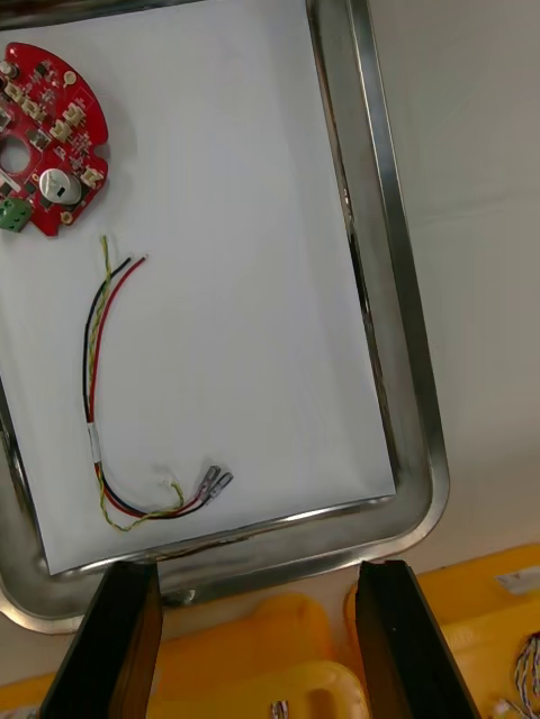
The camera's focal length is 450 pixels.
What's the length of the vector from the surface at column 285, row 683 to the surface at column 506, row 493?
about 179 mm
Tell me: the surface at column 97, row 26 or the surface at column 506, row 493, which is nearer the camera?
the surface at column 97, row 26
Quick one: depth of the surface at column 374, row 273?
about 251 mm
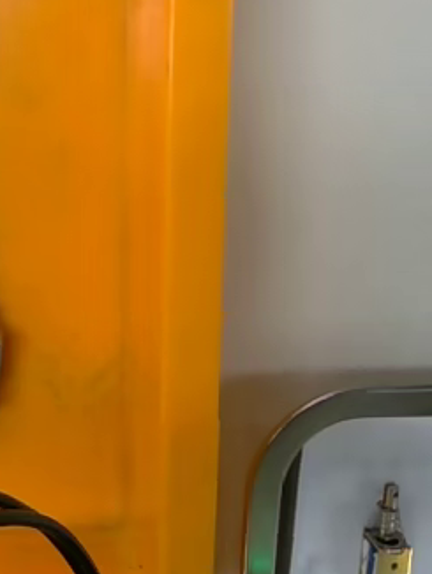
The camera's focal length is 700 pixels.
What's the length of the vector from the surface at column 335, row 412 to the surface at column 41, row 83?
about 146 mm
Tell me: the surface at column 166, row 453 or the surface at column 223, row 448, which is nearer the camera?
the surface at column 166, row 453
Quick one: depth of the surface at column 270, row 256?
about 252 mm
